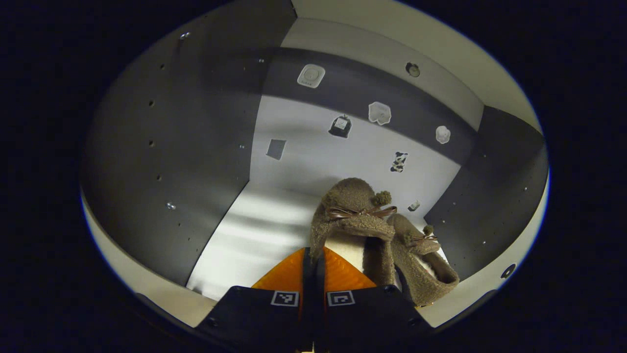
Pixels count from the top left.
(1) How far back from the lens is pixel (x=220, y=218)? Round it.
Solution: 23 cm.
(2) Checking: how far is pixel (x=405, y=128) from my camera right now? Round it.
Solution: 28 cm.
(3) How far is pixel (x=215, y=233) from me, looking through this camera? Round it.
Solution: 21 cm.
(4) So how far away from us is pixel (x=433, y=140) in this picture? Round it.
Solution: 29 cm.
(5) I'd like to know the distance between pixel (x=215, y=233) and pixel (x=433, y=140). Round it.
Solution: 51 cm.
